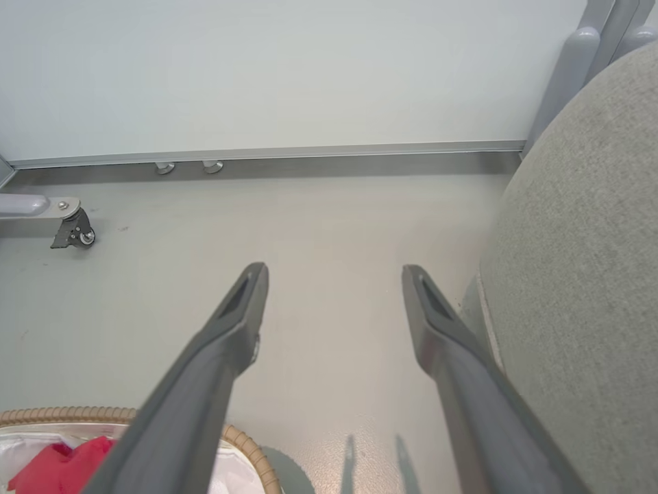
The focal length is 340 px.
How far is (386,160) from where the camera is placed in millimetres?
598

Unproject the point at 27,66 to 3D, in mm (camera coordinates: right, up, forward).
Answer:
(-427, 257, 449)

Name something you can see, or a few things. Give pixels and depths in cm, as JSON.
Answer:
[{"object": "caster", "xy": [79, 232], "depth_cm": 51.0}, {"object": "pale wall", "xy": [295, 68], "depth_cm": 43.7}]

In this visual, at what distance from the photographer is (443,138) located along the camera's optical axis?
49.6 centimetres

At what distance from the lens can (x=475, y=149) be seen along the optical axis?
1.664ft

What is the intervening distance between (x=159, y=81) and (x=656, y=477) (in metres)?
0.589

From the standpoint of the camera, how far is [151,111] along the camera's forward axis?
496 millimetres

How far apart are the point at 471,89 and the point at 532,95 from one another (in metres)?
0.081

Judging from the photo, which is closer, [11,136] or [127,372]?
[127,372]

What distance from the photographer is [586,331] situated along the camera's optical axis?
16.7cm

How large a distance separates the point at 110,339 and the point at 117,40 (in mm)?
390

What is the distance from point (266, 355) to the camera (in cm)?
40.0

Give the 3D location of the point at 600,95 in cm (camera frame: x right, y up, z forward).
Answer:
(16.4, 9.2, 20.0)

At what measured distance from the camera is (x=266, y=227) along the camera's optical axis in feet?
1.741

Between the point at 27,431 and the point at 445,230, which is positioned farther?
the point at 445,230

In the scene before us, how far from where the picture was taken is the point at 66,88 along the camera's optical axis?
473 mm

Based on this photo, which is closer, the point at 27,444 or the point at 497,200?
the point at 27,444

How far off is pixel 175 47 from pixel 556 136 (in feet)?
1.458
